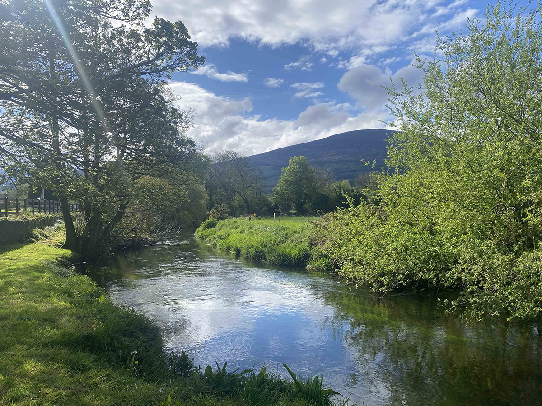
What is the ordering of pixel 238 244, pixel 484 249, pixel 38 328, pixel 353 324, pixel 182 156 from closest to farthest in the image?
1. pixel 38 328
2. pixel 484 249
3. pixel 353 324
4. pixel 182 156
5. pixel 238 244

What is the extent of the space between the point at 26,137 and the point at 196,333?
297 inches

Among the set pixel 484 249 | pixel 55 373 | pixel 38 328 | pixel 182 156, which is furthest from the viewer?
pixel 182 156

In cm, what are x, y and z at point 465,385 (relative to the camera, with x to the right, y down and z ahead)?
(365, 342, 634)

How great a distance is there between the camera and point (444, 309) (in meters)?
10.9

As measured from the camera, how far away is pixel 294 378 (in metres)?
5.68

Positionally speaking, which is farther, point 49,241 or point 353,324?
point 49,241

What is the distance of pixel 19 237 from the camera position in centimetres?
1892

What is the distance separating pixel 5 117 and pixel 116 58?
418cm

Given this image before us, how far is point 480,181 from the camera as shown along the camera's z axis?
7.95 meters

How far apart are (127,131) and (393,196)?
8.99m

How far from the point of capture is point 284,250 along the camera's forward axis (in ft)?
68.5

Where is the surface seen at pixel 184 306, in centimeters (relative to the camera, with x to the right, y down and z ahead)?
(-287, 348, 1129)

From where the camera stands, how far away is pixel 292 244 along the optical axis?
21438mm

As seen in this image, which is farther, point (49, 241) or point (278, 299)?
point (49, 241)

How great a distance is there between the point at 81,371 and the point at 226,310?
255 inches

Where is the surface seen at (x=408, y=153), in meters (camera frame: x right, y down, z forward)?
(6.37, -2.31, 15.66)

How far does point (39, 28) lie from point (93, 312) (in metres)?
6.74

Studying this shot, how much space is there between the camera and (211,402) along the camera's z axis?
182 inches

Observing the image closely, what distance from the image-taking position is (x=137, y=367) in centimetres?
577

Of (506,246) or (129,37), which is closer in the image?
(506,246)

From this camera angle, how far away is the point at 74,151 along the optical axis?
9703 millimetres

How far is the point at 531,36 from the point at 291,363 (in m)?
13.7
